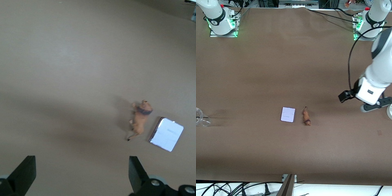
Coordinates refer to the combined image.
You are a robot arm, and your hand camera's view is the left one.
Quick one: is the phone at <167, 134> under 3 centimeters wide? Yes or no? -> No
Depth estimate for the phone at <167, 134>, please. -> Roughly 46.7 centimeters.
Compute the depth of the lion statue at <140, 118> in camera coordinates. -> It's roughly 41.6 centimeters from the lens.
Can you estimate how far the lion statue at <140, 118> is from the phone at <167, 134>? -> roughly 12.2 centimeters
